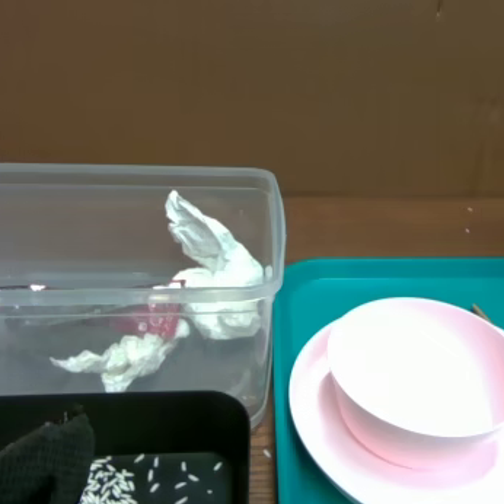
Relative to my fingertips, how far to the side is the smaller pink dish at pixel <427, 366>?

I'd say 7.3cm to the right.

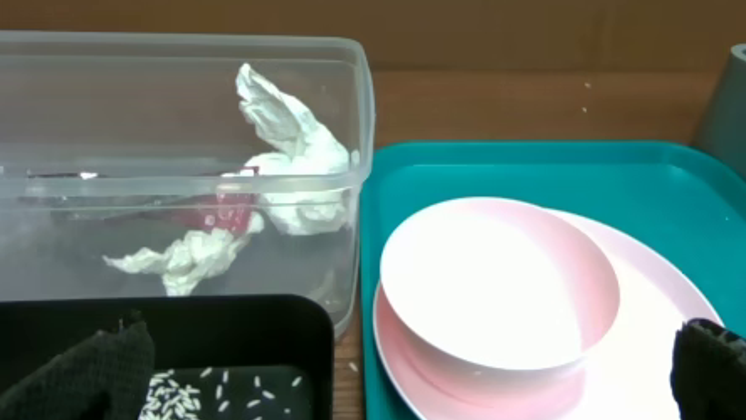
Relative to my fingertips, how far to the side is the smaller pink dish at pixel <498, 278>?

I'd say 4.7cm to the right.

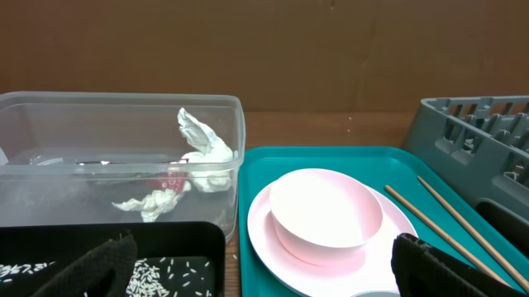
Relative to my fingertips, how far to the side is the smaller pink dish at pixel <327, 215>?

I'd say 7.3cm to the right.

